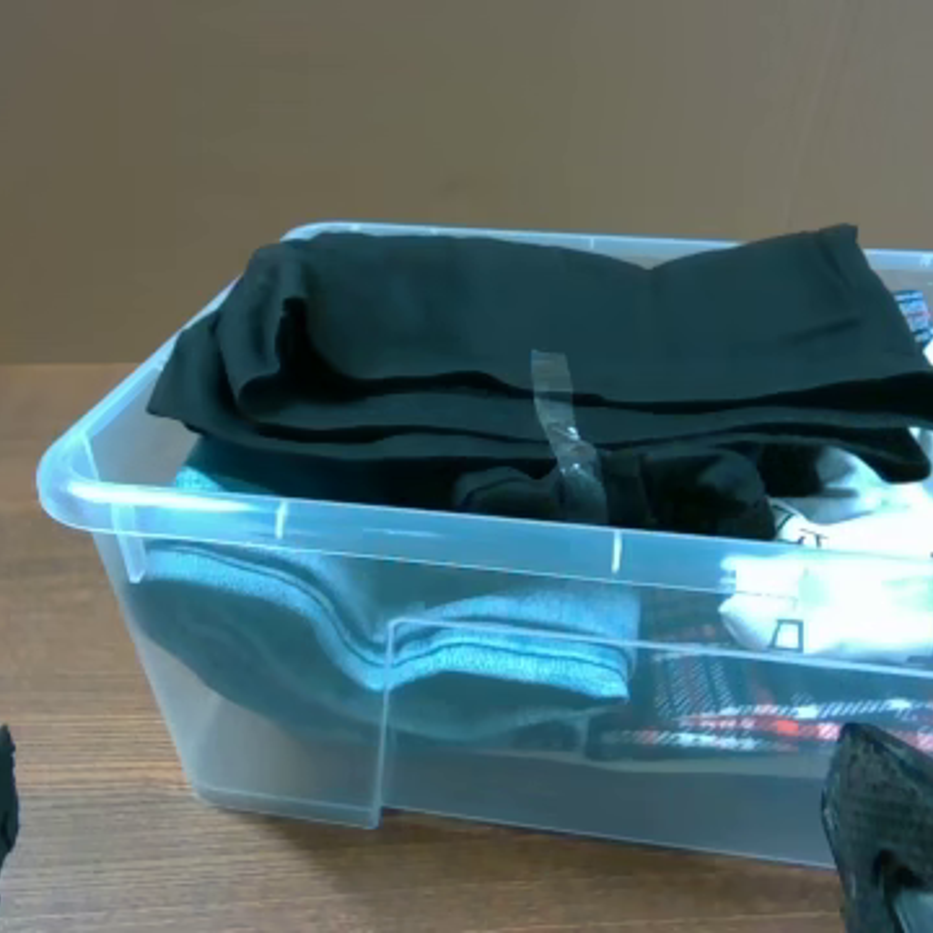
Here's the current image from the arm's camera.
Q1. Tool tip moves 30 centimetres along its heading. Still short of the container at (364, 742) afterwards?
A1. no

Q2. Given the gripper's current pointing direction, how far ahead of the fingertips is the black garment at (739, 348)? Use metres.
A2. About 0.205 metres along the axis.

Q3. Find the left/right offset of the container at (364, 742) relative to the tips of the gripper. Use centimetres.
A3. I'd say 1.9 centimetres to the left.

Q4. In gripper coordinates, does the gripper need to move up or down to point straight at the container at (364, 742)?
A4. The gripper should go down.

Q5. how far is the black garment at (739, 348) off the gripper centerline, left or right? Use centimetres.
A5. Estimate: 10.6 centimetres to the right.

